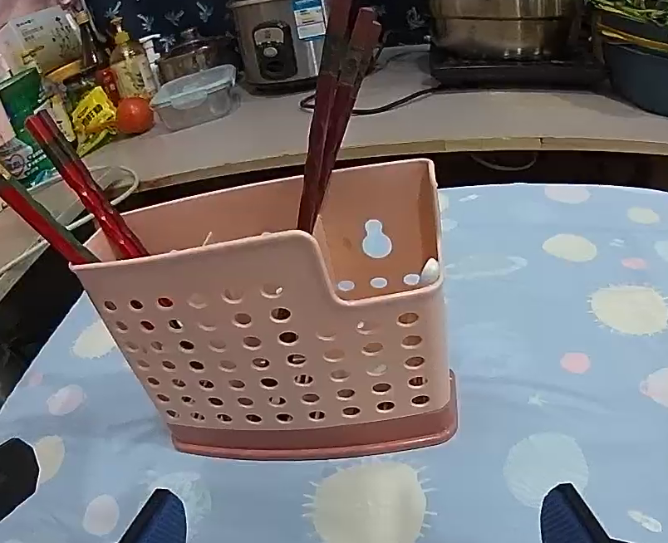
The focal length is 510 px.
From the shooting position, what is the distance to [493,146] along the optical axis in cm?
57.9

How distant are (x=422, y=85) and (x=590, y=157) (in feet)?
1.04

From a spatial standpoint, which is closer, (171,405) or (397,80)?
(171,405)

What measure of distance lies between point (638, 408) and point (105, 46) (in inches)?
48.55

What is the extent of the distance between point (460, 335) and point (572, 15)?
0.64 metres

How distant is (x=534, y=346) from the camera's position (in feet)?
1.06

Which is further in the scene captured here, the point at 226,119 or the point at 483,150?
the point at 226,119

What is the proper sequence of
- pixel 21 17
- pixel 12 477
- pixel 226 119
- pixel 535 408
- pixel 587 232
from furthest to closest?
pixel 21 17 → pixel 226 119 → pixel 587 232 → pixel 535 408 → pixel 12 477

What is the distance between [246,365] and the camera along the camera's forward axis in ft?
0.84

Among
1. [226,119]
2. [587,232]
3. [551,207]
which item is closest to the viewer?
[587,232]

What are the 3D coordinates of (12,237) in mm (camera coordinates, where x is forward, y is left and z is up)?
(566, 409, 60)

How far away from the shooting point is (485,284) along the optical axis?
1.283 ft

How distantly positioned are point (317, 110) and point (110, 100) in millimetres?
967

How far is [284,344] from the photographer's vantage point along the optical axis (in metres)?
0.25

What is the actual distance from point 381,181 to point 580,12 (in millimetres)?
689

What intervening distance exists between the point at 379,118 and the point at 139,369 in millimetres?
517

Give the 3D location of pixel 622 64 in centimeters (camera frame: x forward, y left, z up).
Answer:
(62.0, -40.4, 31.9)

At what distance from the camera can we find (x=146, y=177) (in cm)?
68.7

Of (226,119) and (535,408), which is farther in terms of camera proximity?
(226,119)

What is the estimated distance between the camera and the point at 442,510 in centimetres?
24.3

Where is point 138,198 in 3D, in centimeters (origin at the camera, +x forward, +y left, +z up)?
(72.3, 28.8, 11.6)

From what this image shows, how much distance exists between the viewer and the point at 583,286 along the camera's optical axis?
368 mm

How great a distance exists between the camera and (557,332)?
1.087 feet
